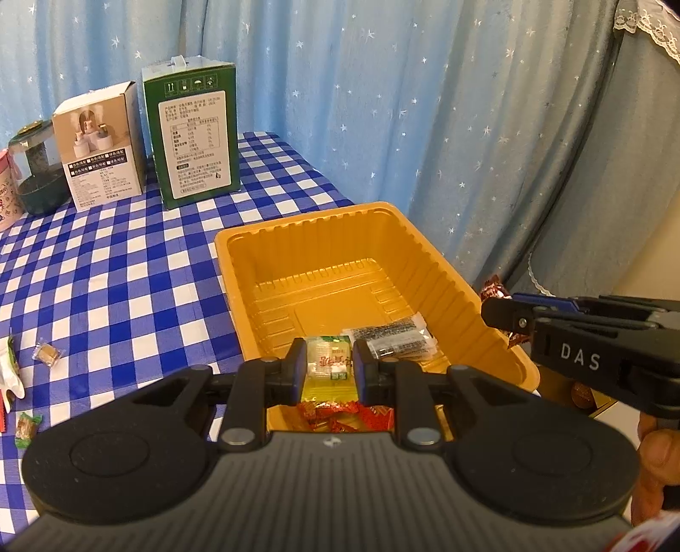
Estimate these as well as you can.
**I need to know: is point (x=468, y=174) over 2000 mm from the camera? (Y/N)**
N

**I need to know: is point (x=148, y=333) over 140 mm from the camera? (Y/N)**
Y

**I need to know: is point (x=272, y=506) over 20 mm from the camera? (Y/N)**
Y

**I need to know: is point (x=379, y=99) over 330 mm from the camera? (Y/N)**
Y

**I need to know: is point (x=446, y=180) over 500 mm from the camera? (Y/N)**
Y

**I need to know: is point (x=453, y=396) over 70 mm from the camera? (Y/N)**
Y

